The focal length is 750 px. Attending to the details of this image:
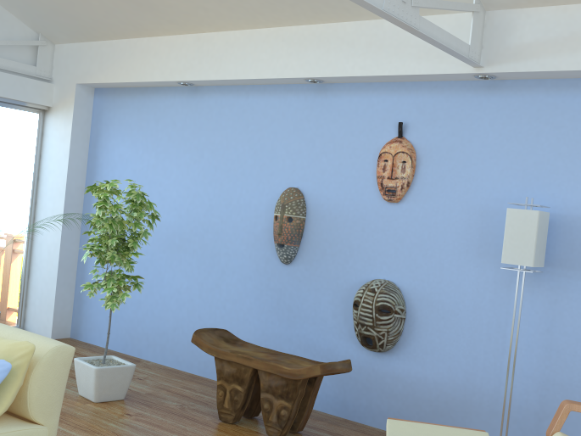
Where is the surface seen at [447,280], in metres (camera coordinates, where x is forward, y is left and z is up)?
(4.54, -0.94, -0.38)

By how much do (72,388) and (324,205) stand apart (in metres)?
2.06

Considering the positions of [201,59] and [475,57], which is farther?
[201,59]

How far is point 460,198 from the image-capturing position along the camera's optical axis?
452cm

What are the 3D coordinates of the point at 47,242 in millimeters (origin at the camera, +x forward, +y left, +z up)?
(6520, 2119, -211)

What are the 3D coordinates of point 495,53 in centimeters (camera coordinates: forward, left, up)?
(423, -115, 92)

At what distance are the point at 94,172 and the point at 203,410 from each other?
2642mm

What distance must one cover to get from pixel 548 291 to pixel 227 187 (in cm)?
245

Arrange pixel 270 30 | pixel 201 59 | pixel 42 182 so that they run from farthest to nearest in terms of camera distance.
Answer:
pixel 42 182 > pixel 201 59 > pixel 270 30

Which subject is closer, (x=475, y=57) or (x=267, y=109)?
(x=475, y=57)

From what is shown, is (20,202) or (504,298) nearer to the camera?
(504,298)

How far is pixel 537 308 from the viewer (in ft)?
13.8

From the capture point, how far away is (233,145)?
5.59 metres

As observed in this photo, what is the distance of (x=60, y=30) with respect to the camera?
20.7 ft

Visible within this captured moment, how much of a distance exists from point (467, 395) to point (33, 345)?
2.55 m

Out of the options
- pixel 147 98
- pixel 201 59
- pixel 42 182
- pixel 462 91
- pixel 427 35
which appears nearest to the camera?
pixel 427 35

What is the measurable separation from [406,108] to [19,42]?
11.4 feet

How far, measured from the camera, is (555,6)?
4047 millimetres

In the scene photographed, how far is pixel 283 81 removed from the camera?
5.24 m

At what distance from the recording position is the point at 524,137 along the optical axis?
14.1 feet

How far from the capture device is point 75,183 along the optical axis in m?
6.48

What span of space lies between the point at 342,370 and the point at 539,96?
6.24ft

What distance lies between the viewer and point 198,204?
18.9 ft
